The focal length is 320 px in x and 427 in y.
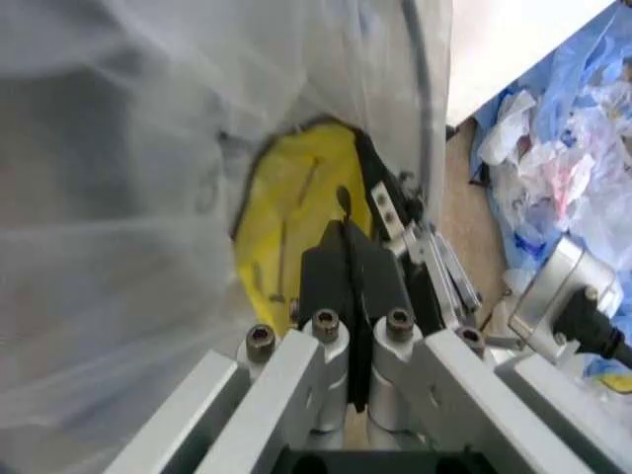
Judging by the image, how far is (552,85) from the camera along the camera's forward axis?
79.2cm

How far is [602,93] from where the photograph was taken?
955mm

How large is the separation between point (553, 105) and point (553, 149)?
0.084 meters

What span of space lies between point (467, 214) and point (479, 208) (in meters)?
0.061

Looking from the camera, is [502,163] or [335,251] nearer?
[335,251]

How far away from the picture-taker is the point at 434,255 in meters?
0.184

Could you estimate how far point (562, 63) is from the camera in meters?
0.786

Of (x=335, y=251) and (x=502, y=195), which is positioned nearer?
(x=335, y=251)

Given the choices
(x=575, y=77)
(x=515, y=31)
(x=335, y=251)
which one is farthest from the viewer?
(x=575, y=77)

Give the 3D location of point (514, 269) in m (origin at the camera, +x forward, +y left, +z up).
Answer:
(0.859, -0.543, -0.066)

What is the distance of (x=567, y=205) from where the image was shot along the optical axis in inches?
33.49

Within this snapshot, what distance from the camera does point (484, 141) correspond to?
879 mm

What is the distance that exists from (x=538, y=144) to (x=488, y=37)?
0.373 metres

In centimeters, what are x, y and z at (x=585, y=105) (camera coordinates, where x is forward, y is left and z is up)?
(90.3, -77.0, 27.9)

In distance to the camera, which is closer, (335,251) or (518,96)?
(335,251)

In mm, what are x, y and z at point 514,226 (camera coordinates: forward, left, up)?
(835, -528, 20)

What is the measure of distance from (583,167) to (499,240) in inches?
9.36

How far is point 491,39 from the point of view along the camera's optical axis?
0.602m

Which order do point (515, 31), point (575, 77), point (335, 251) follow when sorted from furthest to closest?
point (575, 77)
point (515, 31)
point (335, 251)

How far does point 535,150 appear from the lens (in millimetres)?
840

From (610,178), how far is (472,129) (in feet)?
1.252

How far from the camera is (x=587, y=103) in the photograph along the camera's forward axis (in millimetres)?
909

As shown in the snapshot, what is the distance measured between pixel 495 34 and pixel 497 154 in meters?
0.326
